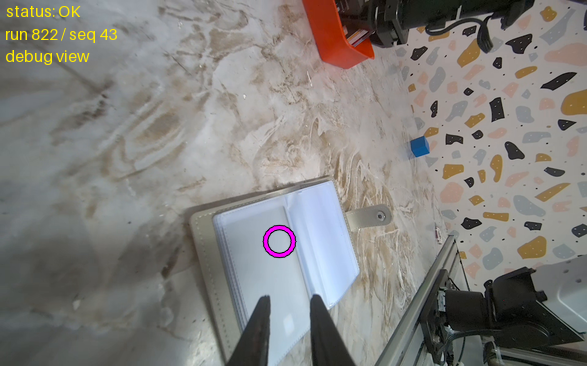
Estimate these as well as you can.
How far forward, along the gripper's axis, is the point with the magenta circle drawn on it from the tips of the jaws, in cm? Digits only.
6.1
